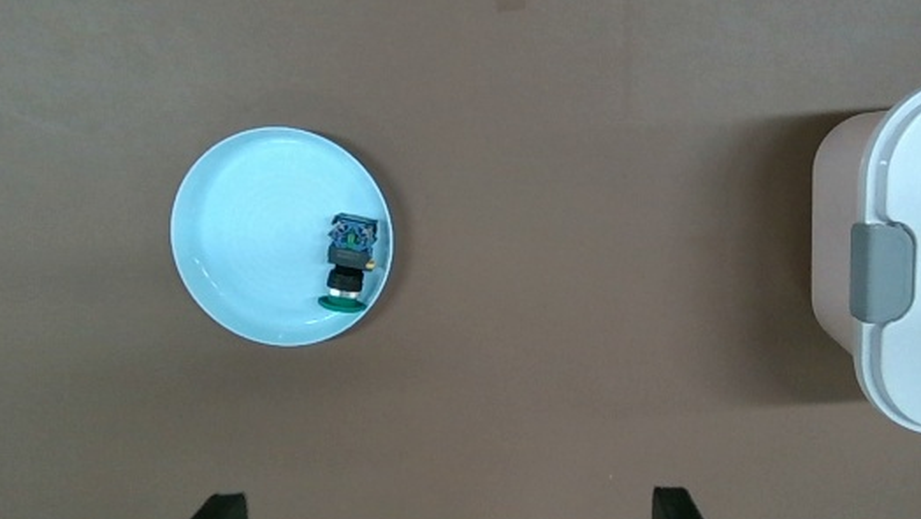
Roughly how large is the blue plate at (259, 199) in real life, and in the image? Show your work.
Real span ≈ 18.6 cm
Edge pixels: (182, 186), (382, 286)
Span in the image = √((382 - 182)² + (286 - 186)²) = 224 px
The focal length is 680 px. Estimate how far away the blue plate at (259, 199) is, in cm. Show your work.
Distance = focal length · real span / span in the image = 680 · 18.6 / 224 = 56.5 cm
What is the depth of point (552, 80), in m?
0.564
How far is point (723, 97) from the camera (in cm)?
56.6
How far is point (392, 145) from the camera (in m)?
0.574
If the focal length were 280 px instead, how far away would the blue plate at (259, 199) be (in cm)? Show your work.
Distance = focal length · real span / span in the image = 280 · 18.6 / 224 = 23.2 cm
